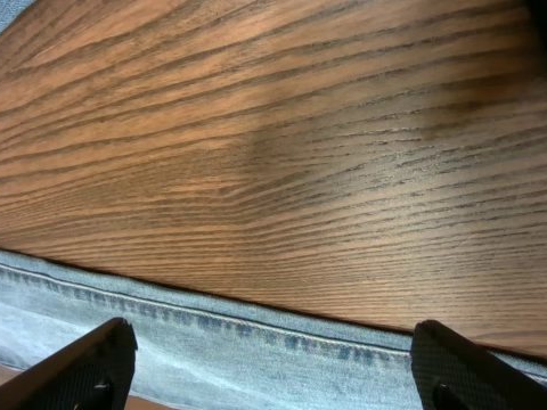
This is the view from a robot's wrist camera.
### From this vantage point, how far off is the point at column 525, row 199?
11.7 cm from the camera.

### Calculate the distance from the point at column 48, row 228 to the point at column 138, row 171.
Best guess: 9.4 cm.

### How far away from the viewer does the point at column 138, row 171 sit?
Close to 16.3 cm.

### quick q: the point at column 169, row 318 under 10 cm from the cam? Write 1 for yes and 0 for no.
0

